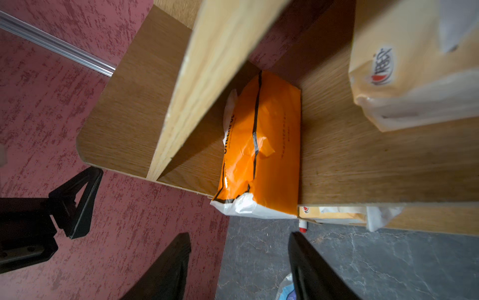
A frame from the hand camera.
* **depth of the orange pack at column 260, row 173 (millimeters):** 161
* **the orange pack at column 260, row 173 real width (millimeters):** 86
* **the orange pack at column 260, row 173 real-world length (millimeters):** 152
